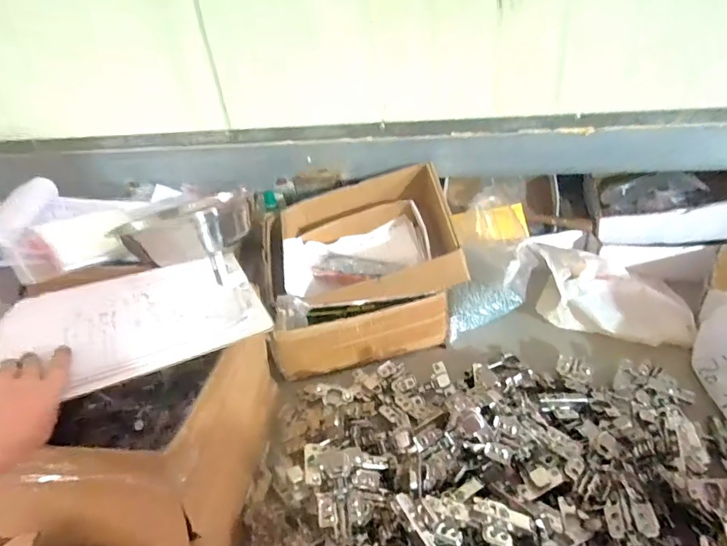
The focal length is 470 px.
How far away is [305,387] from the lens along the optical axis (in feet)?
2.63

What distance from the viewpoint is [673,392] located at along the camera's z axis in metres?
0.72

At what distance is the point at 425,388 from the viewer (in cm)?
78.7

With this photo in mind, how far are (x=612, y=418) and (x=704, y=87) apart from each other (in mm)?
543

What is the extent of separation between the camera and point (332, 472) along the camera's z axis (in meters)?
0.59

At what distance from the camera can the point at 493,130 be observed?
807mm

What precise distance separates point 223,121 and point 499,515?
0.78 metres

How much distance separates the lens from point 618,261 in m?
0.96

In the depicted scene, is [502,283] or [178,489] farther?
[502,283]

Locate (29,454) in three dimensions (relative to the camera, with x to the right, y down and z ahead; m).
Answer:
(-0.314, 0.171, 0.439)

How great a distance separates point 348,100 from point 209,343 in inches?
20.19

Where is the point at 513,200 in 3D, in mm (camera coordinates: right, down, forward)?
(340, -164, 1055)

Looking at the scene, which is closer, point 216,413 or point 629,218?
point 216,413

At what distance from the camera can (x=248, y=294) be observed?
0.62 metres

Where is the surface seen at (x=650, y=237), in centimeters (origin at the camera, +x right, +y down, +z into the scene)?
(57.8, -7.1, 93.8)

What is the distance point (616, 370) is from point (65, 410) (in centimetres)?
79.3

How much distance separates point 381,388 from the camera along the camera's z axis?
0.77 metres

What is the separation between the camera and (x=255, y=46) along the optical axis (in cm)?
81.7

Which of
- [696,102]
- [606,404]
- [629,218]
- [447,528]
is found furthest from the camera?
[629,218]

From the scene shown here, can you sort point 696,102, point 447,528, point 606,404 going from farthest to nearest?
point 696,102
point 606,404
point 447,528

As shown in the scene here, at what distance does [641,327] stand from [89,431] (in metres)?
0.88

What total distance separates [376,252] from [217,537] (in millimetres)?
501

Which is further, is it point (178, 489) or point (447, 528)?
point (447, 528)
